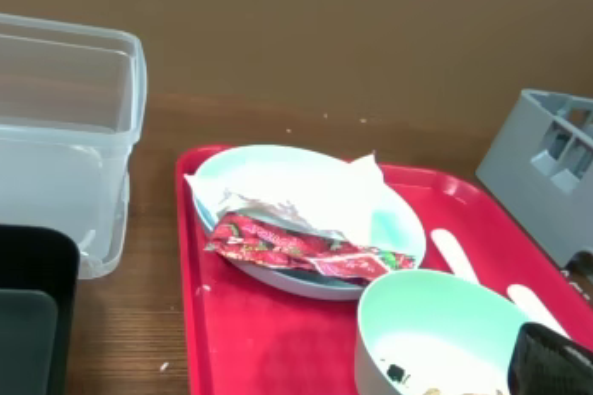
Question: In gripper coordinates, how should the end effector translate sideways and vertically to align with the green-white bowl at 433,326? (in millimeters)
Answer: Go 116 mm to the right and 173 mm down.

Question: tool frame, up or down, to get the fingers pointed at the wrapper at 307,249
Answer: In the tool frame, the vertical direction toward the wrapper at 307,249 is down.

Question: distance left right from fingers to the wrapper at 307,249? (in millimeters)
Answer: Just about 40 mm to the right.

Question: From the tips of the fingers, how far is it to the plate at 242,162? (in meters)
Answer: Close to 0.386 m.

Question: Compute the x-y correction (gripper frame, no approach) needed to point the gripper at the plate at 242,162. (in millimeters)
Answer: The alignment correction needed for the plate at 242,162 in the tool frame is 3 mm to the left and 144 mm down.

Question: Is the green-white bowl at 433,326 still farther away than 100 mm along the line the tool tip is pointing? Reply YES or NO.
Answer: YES

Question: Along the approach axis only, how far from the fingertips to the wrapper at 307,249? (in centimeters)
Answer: 22.4 cm in the pointing direction.

